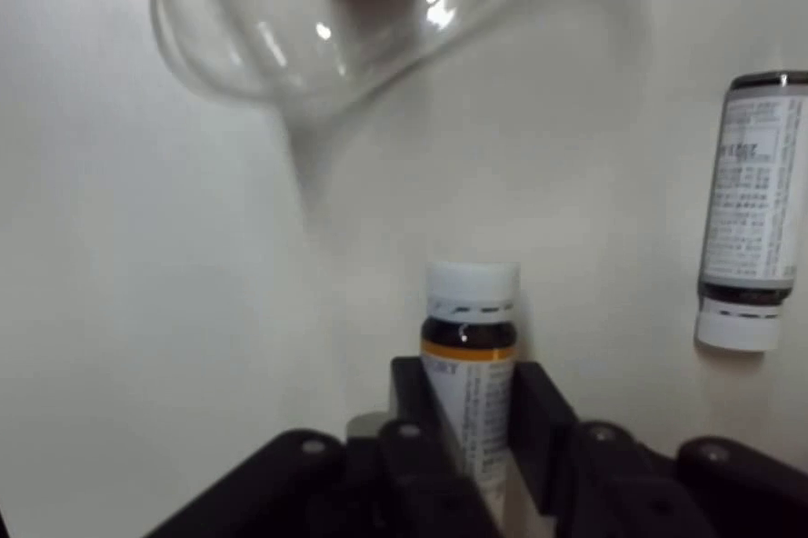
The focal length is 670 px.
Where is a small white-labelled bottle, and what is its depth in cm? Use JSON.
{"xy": [772, 98], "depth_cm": 18.1}
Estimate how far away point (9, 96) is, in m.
0.211
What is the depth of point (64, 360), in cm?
23.0
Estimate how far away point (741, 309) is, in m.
0.195
